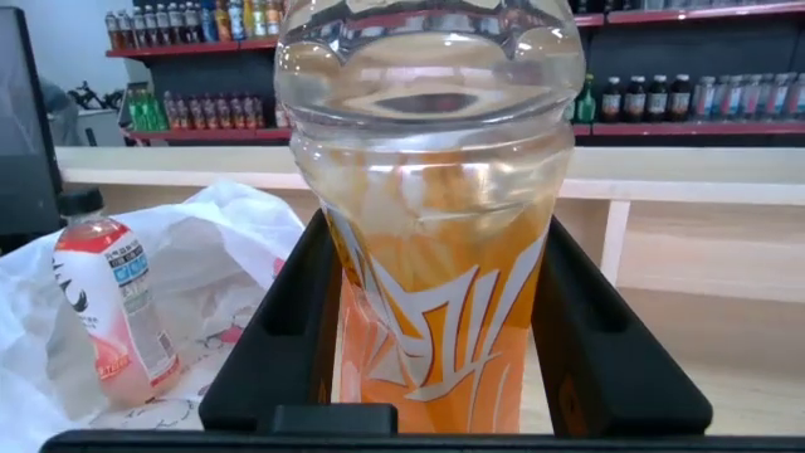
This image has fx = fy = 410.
Please estimate the real-world length of the bottle at <98, 253>, taking its longest visible dimension. (Unit: cm)
20.2 cm
Work out how far the bottle at <98, 253> is from the camera's viewpoint. (Unit: cm)
34.0 cm
